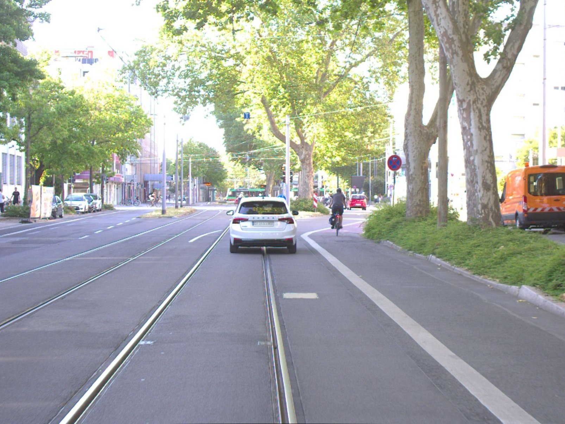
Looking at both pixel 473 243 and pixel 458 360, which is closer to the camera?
pixel 458 360

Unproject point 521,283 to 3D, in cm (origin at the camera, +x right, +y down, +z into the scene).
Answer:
(372, 110, 1888)

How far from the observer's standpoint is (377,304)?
16584 millimetres

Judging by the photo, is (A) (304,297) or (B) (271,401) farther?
(A) (304,297)

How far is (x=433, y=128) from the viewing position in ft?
124

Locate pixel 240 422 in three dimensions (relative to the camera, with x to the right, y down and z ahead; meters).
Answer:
(-0.28, 1.37, 7.95)

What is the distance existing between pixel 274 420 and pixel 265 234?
71.4ft

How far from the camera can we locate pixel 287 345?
12303mm

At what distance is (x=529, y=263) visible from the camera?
63.5 feet

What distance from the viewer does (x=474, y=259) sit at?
2429 cm

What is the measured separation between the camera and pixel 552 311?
15.9 m

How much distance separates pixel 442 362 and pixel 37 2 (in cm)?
4432

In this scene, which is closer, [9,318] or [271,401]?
[271,401]

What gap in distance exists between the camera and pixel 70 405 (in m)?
8.46

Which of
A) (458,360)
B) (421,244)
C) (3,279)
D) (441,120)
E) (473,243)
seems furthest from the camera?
(441,120)

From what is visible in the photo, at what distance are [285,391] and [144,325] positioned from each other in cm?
465

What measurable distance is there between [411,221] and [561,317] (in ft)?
71.2

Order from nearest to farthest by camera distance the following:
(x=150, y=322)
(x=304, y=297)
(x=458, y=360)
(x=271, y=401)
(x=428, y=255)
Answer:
1. (x=271, y=401)
2. (x=458, y=360)
3. (x=150, y=322)
4. (x=304, y=297)
5. (x=428, y=255)

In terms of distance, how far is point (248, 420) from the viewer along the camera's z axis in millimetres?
7975

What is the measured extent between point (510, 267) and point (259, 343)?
9.73 meters

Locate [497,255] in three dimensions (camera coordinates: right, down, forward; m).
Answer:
(3.93, 0.79, 22.17)

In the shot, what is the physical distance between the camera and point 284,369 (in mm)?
10575

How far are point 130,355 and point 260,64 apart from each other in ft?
225
